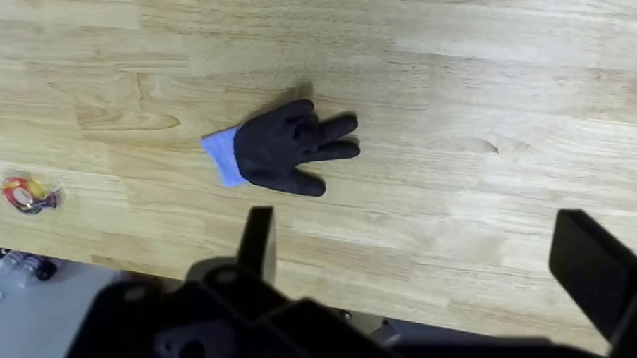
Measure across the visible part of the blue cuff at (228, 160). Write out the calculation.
True size ≈ 7.3 cm
Endpoints: (219, 132), (237, 185)
Apparent size = sqrt((237 - 219)^2 + (185 - 132)^2) = 56 px
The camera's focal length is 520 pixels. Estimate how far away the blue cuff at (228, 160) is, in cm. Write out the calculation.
Distance from the camera = focal length * true size / apparent size = 520 * 7.3 / 56 = 67.8 cm
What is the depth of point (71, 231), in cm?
77.7
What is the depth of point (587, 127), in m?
0.52
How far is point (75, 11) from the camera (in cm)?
58.9
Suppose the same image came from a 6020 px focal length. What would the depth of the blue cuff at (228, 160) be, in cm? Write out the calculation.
Distance from the camera = focal length * true size / apparent size = 6020 * 7.3 / 56 = 784.8 cm
